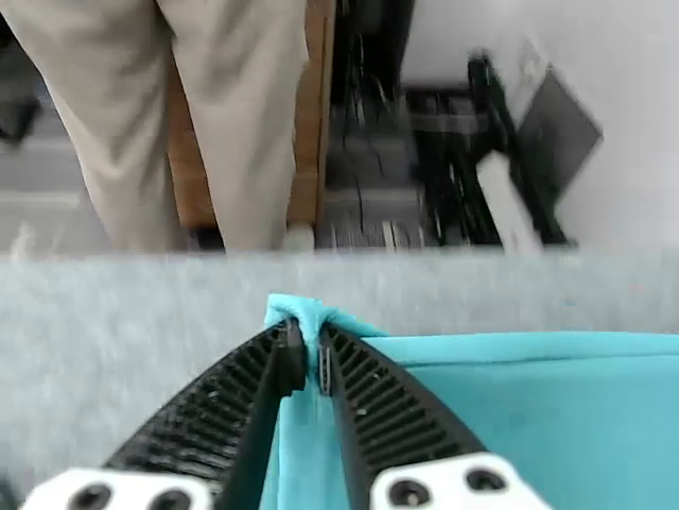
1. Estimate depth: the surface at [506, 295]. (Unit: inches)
approx. 12.2 inches
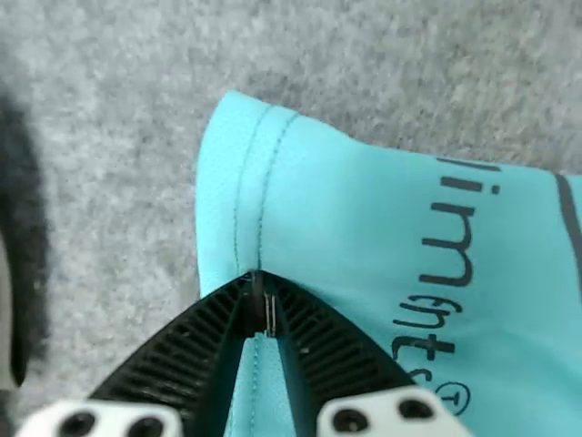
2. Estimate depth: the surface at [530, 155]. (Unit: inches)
approx. 4.4 inches
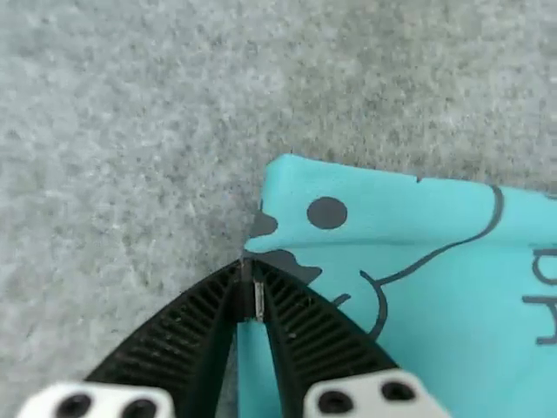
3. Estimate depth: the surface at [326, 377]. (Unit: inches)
approx. 3.2 inches
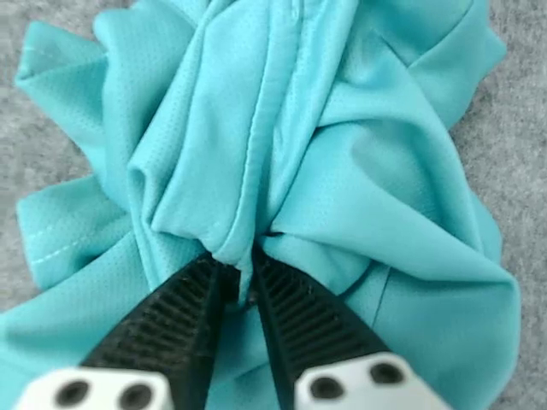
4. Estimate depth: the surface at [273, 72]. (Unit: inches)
approx. 4.4 inches
